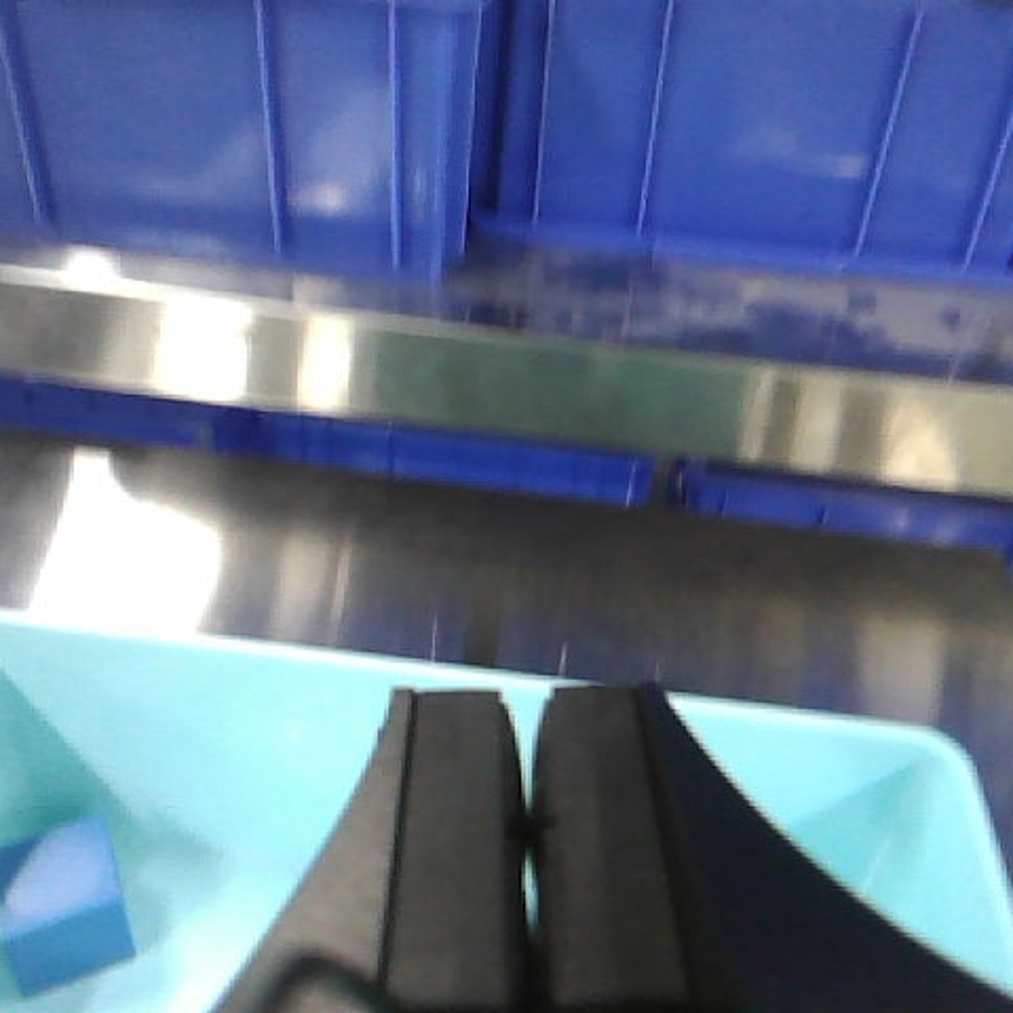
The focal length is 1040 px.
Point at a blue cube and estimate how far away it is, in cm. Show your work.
Position in the image: (64, 927)
Endpoints: (38, 838), (84, 974)
Span in pixels = sqrt((84 - 38)**2 + (974 - 838)**2) = 144 px
Physical span ~ 4.5 cm
Depth = focal length * physical span / span in pixels = 1040 * 4.5 / 144 = 32.5 cm
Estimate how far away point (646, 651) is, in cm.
48.5
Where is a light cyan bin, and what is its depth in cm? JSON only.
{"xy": [218, 754], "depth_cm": 34.8}
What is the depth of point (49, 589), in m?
0.489
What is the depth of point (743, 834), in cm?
8.3
